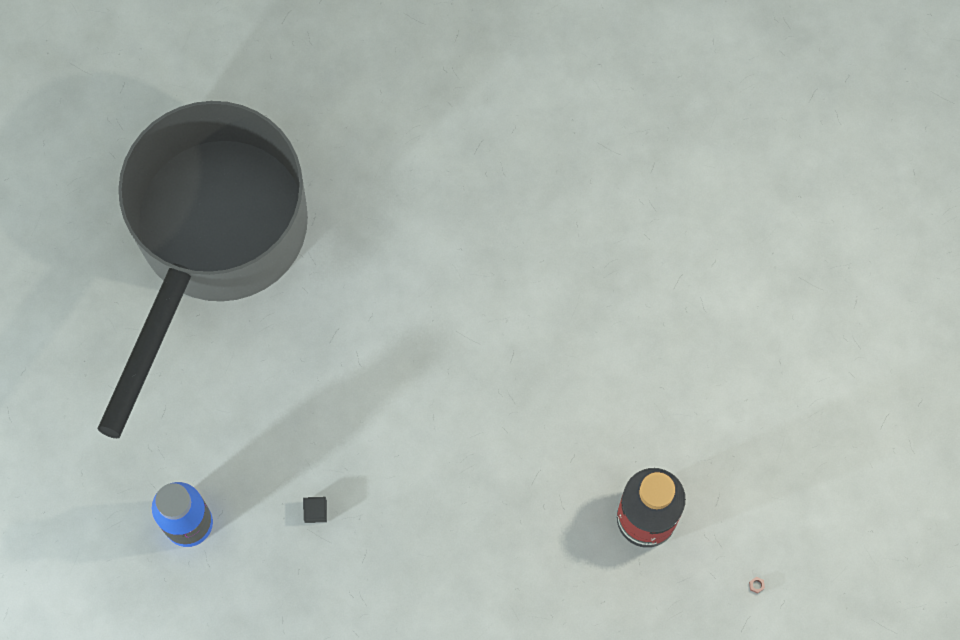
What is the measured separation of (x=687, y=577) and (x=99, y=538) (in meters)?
0.544

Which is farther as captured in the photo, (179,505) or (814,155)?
(814,155)

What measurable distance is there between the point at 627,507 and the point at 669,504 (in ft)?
0.132

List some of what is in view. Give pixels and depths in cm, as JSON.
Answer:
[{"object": "cube", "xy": [314, 509], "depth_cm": 200.3}, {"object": "bottle", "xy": [182, 514], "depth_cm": 191.8}]

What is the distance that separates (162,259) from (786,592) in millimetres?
667

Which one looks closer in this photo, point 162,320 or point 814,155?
point 162,320

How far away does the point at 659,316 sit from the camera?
2.075m

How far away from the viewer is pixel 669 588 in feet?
6.572

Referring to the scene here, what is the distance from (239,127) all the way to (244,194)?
6.7 centimetres

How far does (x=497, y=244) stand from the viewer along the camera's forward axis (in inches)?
82.46

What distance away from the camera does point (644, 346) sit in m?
2.067

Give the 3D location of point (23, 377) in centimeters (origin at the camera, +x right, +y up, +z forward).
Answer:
(-43.1, -5.4, 205.9)

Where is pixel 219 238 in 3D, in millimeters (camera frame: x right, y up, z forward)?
(-250, 78, 2092)

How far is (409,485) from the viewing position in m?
2.030

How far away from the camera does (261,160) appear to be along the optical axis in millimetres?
2114

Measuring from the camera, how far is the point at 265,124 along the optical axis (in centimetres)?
204.0

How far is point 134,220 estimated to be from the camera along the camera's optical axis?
2.066m
